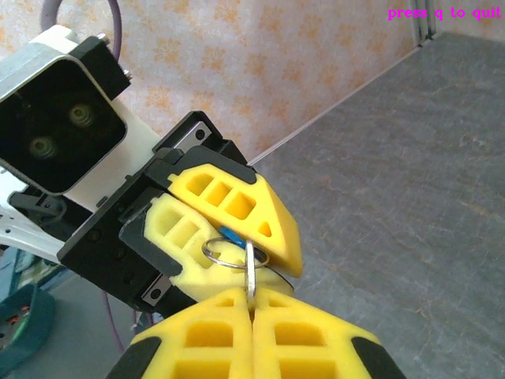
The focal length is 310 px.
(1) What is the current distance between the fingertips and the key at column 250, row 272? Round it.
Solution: 0.01 m
